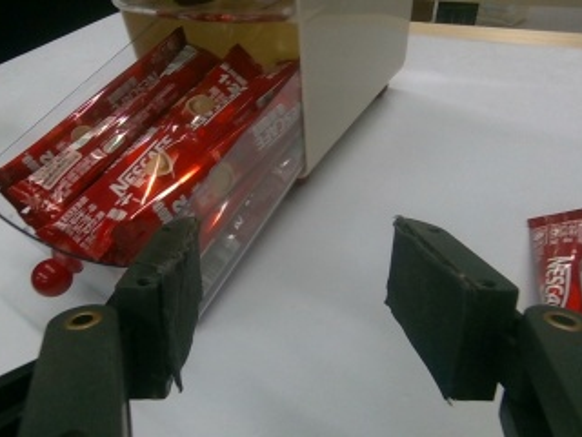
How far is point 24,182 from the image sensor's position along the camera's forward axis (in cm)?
18.8

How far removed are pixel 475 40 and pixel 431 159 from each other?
20.4 centimetres

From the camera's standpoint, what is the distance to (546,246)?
190mm

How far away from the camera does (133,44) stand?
0.776 feet

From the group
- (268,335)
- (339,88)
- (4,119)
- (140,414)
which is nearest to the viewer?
(140,414)

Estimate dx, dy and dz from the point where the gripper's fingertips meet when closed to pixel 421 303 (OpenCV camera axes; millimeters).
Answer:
(28, 12, -25)

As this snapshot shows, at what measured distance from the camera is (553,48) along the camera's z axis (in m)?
0.364

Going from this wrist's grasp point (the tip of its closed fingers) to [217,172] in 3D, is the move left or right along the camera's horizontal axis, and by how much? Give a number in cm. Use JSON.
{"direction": "left", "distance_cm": 3.2}

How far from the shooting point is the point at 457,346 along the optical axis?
75 mm

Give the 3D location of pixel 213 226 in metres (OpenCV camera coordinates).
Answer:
(-0.035, 0.004, 0.176)

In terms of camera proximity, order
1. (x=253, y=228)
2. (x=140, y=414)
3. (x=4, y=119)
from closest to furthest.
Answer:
(x=140, y=414)
(x=253, y=228)
(x=4, y=119)

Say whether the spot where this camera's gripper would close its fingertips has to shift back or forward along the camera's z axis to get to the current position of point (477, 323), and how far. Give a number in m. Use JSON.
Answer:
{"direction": "back", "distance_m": 0.040}

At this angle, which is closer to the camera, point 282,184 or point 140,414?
point 140,414

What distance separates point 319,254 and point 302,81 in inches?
3.46

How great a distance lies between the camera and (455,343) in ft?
0.248

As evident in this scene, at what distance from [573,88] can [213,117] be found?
0.280 m

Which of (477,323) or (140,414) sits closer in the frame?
(477,323)

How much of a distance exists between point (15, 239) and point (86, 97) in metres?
0.103

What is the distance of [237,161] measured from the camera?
17.6cm

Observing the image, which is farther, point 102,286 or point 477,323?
point 102,286

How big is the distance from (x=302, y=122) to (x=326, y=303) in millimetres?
92

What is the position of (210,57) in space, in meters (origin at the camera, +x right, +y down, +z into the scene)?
(-0.053, -0.105, 0.254)

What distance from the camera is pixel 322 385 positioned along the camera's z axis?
0.533 feet

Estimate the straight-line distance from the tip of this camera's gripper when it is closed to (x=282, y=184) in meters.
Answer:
0.102

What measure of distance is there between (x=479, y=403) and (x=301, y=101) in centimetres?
15.1

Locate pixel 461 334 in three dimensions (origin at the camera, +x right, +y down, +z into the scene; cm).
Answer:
(3.1, 2.1, 7.4)

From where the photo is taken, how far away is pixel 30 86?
414 millimetres
